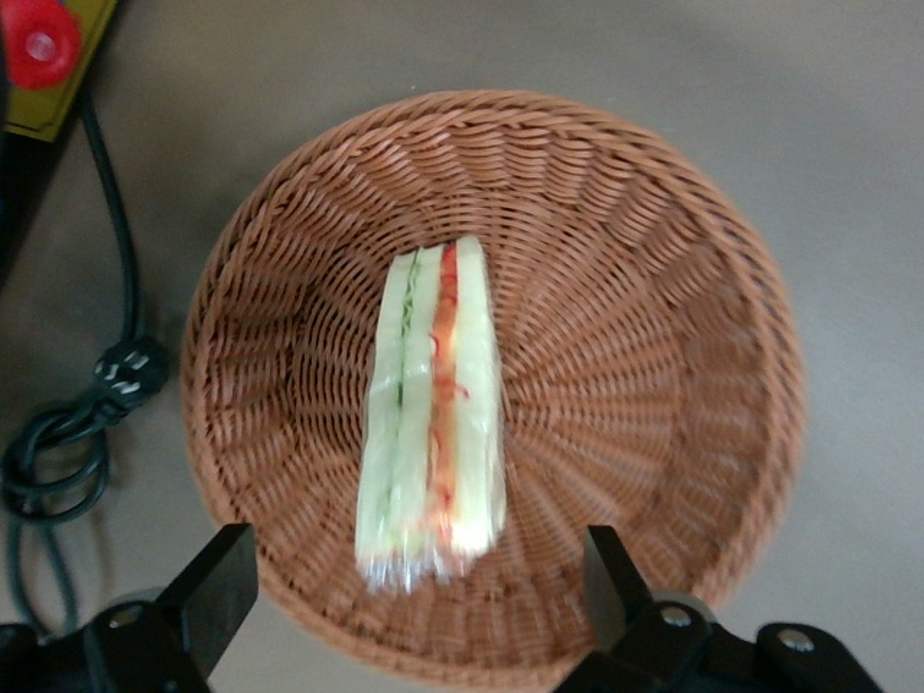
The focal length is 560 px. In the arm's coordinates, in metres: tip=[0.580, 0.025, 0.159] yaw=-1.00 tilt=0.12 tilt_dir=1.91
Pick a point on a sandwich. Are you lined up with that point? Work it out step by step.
Sandwich: at (433, 419)
Going straight down, the gripper lands at: (444, 482)
Offset right in the image ≈ -0.006 m
Offset up in the image ≈ 0.019 m
Image right, in the arm's axes = (cos(yaw), sin(yaw)) = (cos(-1.00), sin(-1.00)) = (0.540, -0.841)
Image up, in the arm's axes = (-sin(yaw), cos(yaw)) = (0.841, 0.540)
Move = offset right × image right + offset up × image up = -0.006 × (0.540, -0.841) + 0.019 × (0.841, 0.540) = (0.013, 0.015) m
New position = tip + move = (0.580, 0.025) + (0.013, 0.015) = (0.593, 0.040) m
Distance to move = √(0.013² + 0.015²) = 0.01985 m
Lined up (within 0.02 m)? 0.01985 < 0.02, so yes
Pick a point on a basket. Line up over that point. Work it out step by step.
Basket: at (621, 361)
Going straight down, the gripper lands at: (444, 482)
Offset right in the image ≈ 0.080 m
Offset up in the image ≈ 0.028 m
Image right, in the arm's axes = (cos(yaw), sin(yaw)) = (cos(-1.00), sin(-1.00)) = (0.540, -0.841)
Image up, in the arm's axes = (-sin(yaw), cos(yaw)) = (0.841, 0.540)
Move = offset right × image right + offset up × image up = 0.080 × (0.540, -0.841) + 0.028 × (0.841, 0.540) = (0.067, -0.052) m
New position = tip + move = (0.580, 0.025) + (0.067, -0.052) = (0.647, -0.027) m
Distance to move = √(0.067² + (-0.052)²) = 0.085 m
Lined up before the move (within 0.02 m)? 0.085 ≥ 0.02, so no
